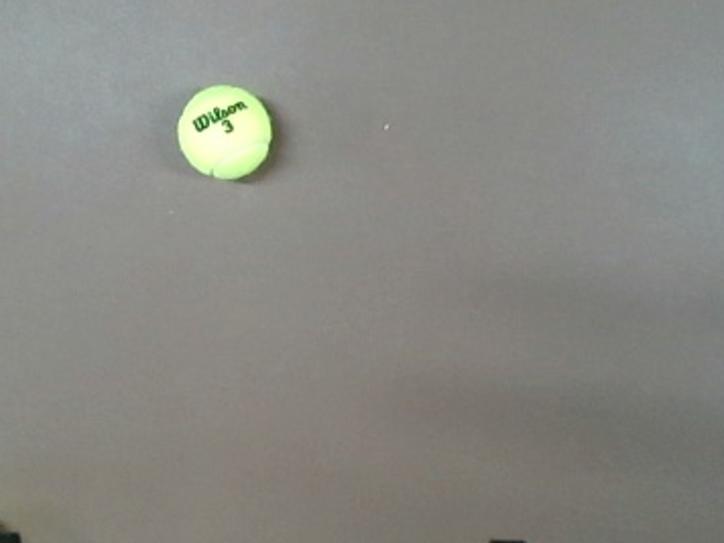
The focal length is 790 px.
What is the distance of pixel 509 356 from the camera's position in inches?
25.73

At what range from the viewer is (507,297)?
2.122 feet

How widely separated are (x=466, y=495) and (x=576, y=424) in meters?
0.109

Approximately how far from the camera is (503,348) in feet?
2.140

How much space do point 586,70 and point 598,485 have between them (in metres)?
0.338

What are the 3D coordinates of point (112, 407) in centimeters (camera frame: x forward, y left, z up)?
(65.3, 21.2, -11.6)

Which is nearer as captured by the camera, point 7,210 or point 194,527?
point 7,210

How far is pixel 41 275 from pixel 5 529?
0.761 feet

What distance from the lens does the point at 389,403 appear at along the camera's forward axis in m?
0.657

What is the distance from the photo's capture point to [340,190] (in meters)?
0.632

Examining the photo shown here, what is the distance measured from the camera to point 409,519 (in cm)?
67.1

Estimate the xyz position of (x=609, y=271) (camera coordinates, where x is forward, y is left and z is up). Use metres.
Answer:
(0.646, -0.196, 0.000)

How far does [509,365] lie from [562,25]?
270 millimetres

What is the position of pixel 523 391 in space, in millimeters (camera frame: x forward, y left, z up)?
(658, -132, -99)

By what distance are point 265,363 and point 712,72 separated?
16.46 inches

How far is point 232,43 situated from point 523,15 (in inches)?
8.87

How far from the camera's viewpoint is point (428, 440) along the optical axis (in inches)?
26.06

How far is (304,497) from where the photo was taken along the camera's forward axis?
0.667 meters

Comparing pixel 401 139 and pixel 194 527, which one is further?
pixel 194 527

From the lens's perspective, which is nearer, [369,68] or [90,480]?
[369,68]

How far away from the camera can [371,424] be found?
0.659 m
